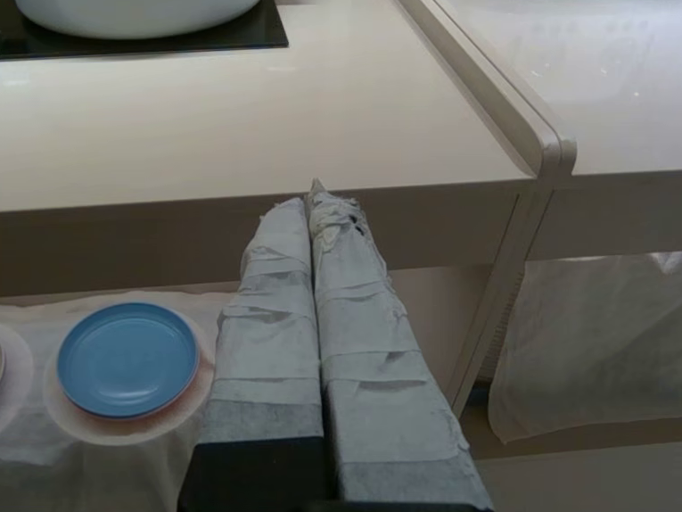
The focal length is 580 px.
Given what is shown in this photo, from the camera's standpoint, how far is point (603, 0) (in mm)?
791

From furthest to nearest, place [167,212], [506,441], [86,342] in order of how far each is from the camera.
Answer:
[506,441] > [86,342] > [167,212]

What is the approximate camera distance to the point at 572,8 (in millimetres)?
763

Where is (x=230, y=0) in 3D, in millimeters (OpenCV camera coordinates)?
(-125, -287, 624)

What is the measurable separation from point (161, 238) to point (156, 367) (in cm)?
38.8

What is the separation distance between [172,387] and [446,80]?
500mm

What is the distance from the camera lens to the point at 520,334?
2.546 ft

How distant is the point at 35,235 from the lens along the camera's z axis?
0.40m

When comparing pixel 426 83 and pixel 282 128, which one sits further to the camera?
pixel 426 83

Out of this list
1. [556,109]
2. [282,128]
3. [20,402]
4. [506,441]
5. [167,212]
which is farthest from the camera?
[506,441]

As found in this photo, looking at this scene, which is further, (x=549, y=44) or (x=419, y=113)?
(x=549, y=44)

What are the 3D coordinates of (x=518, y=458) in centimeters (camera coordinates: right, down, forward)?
(23.9, 27.8, 82.8)

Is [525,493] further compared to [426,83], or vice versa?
[525,493]

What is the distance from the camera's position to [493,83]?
1.731ft

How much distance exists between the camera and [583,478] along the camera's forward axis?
902 millimetres

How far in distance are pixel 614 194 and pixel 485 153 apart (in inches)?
4.29

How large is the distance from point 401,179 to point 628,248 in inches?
9.46

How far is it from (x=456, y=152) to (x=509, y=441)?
0.51 metres

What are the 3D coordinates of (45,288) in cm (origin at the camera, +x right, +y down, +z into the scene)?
(-24.3, 2.7, 44.2)

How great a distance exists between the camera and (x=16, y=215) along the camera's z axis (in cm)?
38.5

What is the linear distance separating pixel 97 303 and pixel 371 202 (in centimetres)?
56.5

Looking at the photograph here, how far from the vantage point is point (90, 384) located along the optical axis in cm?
72.5

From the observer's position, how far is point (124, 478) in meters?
0.69
